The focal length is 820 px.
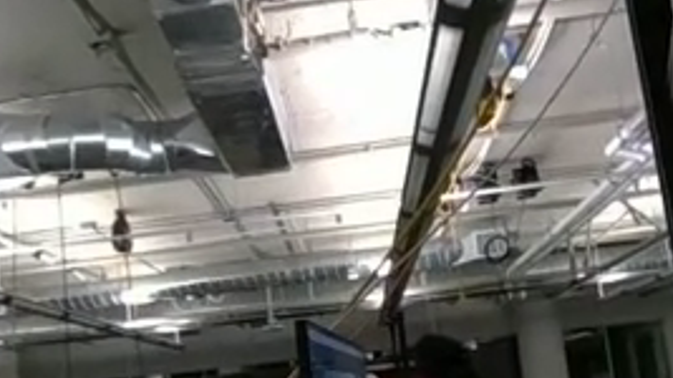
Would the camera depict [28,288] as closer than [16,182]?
No

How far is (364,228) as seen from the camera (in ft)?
18.57

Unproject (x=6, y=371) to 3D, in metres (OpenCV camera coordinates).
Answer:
(-2.168, 1.189, 5.090)

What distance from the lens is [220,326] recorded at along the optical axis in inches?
215.40

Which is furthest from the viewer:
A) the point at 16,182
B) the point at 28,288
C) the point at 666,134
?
the point at 28,288

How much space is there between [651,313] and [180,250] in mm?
3211

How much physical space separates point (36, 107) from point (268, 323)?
2393 millimetres

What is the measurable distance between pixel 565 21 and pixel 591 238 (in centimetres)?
246.9

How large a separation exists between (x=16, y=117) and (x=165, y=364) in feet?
7.64

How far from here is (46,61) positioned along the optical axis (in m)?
3.56

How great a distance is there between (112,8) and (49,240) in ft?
7.84

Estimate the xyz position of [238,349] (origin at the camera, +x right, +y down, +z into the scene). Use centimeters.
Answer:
(-67.1, 108.4, 543.0)

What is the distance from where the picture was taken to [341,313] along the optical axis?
556.9 centimetres

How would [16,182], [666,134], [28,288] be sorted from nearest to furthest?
[666,134]
[16,182]
[28,288]

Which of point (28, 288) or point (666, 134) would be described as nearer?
point (666, 134)

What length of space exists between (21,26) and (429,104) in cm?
171.8

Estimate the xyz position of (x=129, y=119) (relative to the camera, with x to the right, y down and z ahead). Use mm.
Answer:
(-939, -310, 3686)

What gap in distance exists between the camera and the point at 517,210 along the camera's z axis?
5811 mm

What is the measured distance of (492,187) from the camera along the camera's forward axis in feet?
18.20

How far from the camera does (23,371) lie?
511.8 cm

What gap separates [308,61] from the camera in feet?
11.93

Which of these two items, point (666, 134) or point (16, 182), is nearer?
point (666, 134)

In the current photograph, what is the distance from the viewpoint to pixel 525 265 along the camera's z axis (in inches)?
225.24
